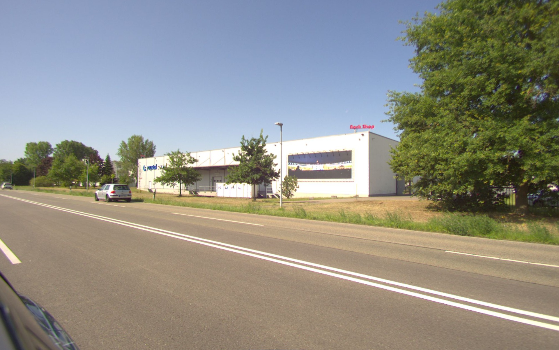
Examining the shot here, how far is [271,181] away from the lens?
27.7 meters

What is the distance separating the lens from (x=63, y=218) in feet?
38.0

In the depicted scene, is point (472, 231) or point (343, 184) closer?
point (472, 231)

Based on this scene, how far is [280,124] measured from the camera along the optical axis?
18225 millimetres

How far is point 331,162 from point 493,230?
33898 millimetres

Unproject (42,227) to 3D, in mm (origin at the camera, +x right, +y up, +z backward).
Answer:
(-7493, -1681, -9332)

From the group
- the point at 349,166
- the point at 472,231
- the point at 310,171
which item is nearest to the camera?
the point at 472,231

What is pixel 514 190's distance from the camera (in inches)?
706

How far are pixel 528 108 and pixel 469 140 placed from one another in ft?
8.33

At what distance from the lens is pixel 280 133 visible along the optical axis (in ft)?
60.6

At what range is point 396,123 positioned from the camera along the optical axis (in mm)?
17635

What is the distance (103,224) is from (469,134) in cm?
1531

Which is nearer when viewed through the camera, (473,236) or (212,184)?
(473,236)

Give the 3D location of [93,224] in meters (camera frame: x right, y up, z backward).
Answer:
(-6.30, -1.69, -10.07)

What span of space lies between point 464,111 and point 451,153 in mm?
2646

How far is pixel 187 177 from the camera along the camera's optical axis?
37.7 m

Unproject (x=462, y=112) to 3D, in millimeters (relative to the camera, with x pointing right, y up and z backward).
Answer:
(8887, 2850, -13795)

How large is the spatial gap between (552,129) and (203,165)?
2302 inches

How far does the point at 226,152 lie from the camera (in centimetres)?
5870

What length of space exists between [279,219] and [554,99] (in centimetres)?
1427

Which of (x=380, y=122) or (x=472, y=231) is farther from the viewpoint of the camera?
(x=380, y=122)

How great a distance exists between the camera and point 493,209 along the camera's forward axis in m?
18.3

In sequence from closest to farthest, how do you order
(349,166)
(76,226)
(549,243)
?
1. (549,243)
2. (76,226)
3. (349,166)
